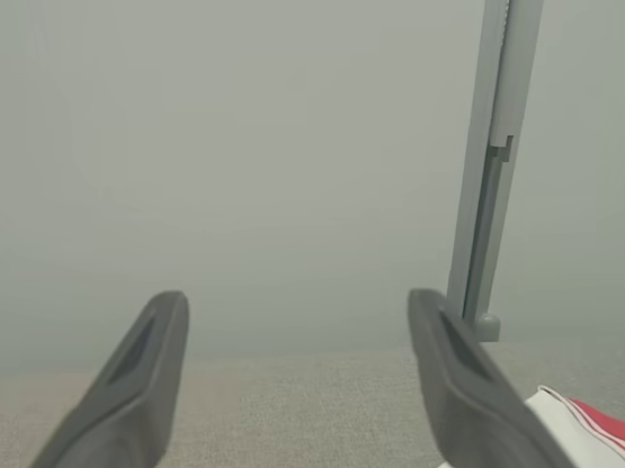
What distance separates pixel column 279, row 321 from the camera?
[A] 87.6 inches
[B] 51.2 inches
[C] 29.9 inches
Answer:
[C]
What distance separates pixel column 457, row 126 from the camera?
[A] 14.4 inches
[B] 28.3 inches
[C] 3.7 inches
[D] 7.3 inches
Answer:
[B]
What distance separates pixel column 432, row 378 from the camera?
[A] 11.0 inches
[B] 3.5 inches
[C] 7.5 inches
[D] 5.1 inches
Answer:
[B]
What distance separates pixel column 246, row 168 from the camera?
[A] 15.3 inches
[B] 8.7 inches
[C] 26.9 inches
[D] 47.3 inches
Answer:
[C]
